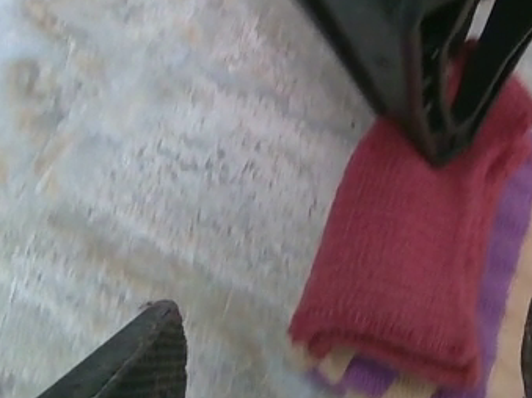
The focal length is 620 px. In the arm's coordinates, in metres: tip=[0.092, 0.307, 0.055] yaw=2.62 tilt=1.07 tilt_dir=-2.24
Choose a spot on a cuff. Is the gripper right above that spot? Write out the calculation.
Cuff: at (407, 257)
Spot straight below the gripper: (297, 388)
Offset right in the image ≈ 0.018 m
Offset up in the image ≈ 0.022 m
Image right, in the arm's axes = (cos(yaw), sin(yaw)) = (cos(2.62), sin(2.62)) = (-0.867, 0.498)
Image up, in the arm's axes = (-sin(yaw), cos(yaw)) = (-0.498, -0.867)
Move = offset right × image right + offset up × image up = 0.018 × (-0.867, 0.498) + 0.022 × (-0.498, -0.867) = (-0.027, -0.010) m
Target = tip + move = (0.092, 0.307) + (-0.027, -0.010) = (0.065, 0.297) m
Length of the move = √((-0.027)² + (-0.010)²) = 0.029 m
Lined up (within 0.02 m)? 0.029 ≥ 0.02, so no
